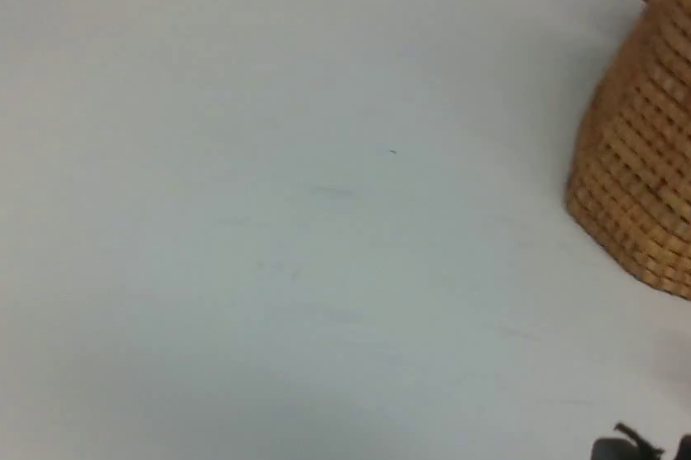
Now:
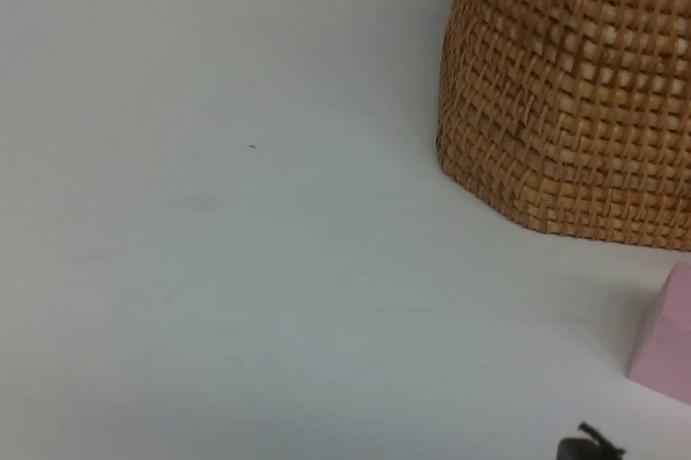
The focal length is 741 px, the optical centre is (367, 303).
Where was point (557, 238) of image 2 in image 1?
[668, 296]
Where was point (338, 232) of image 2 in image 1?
[464, 245]
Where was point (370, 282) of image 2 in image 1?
[488, 299]
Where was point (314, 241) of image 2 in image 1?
[441, 249]
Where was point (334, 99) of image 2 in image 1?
[475, 120]
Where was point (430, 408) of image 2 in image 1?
[530, 429]
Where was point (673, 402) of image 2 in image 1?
out of view
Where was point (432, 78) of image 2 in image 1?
[569, 119]
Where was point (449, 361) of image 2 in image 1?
[553, 389]
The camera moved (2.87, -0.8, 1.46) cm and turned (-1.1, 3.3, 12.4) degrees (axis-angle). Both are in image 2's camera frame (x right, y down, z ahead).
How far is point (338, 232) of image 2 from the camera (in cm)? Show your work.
Match in image 1: (464, 245)
Lens distortion: small
Without the rotation = (464, 245) rotated by (1.1, -3.3, -12.4) degrees = (405, 216)
Parallax in x = 405 - 338 = 67 px
Pixels from centre = 405 - 367 = 38 px
Depth = (focal length × move right - pixels from centre × move ahead) / parallax = (741 × 2.87 - 38 × 1.46) / 67 = (2126.67 - 55.48) / 67 = 2071.19 / 67 = 30.9 cm
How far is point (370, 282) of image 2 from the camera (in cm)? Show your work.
Match in image 1: (488, 299)
Lens distortion: small
Without the rotation = (488, 299) rotated by (1.1, -3.3, -12.4) degrees = (440, 264)
Parallax in x = 440 - 370 = 70 px
Pixels from centre = 440 - 367 = 73 px
Depth = (focal length × move right - pixels from centre × move ahead) / parallax = (741 × 2.87 - 73 × 1.46) / 70 = (2126.67 - 106.58) / 70 = 2020.09 / 70 = 28.9 cm
